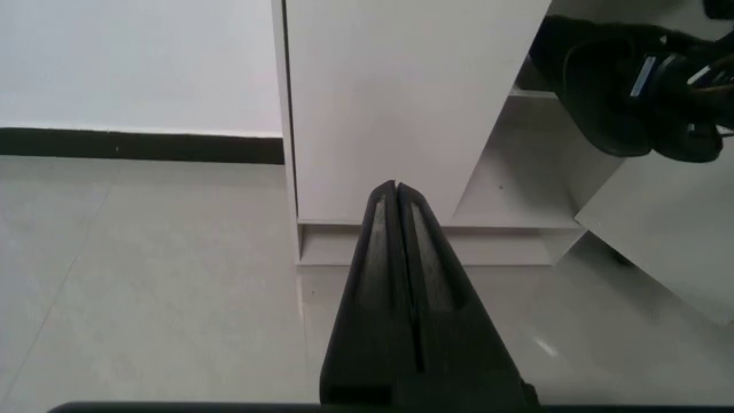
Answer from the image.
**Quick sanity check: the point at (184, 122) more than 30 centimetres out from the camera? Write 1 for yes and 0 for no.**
1

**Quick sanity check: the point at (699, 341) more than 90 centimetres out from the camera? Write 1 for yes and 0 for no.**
0

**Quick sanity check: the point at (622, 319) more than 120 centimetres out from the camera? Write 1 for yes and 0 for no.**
0

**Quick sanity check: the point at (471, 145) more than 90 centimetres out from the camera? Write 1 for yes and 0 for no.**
0

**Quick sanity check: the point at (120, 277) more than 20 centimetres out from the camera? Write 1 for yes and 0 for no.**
1

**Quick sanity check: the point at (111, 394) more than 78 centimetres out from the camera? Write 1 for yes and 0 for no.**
0

